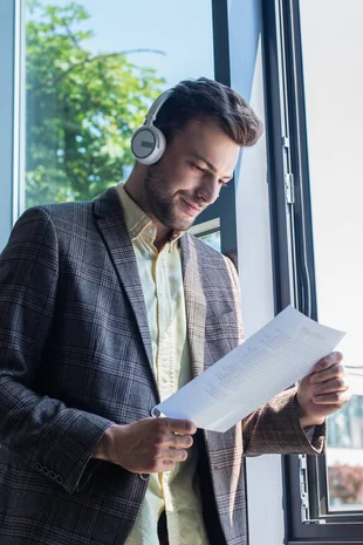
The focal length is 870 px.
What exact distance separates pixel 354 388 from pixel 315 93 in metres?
0.72

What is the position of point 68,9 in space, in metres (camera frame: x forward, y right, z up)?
(3.28, -0.42, 0.99)

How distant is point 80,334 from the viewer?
151cm

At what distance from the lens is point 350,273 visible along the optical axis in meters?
1.94

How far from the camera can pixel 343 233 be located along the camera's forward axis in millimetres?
1969

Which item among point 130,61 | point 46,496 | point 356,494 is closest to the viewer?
point 46,496

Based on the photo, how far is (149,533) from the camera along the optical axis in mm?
1454

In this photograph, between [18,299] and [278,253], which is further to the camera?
[278,253]

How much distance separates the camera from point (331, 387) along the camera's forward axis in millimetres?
1508

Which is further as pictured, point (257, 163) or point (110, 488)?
point (257, 163)

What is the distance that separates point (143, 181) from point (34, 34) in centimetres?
176

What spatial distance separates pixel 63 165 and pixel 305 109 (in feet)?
5.38

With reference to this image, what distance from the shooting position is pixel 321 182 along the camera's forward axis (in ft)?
6.72

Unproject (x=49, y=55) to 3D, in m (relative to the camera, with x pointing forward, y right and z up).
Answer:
(3.58, -0.54, 0.89)

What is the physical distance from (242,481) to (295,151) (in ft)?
2.72

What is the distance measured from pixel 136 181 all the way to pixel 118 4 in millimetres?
1367

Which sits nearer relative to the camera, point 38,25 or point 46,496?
point 46,496

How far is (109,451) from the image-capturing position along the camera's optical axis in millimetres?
1361

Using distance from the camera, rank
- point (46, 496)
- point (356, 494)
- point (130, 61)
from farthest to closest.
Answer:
point (130, 61) > point (356, 494) > point (46, 496)

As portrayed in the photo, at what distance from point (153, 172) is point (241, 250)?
1.11 feet

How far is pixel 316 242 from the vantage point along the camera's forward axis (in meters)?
2.03

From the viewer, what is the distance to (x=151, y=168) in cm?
174

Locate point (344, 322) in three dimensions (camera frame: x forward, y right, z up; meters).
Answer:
(1.94, 0.37, -0.11)
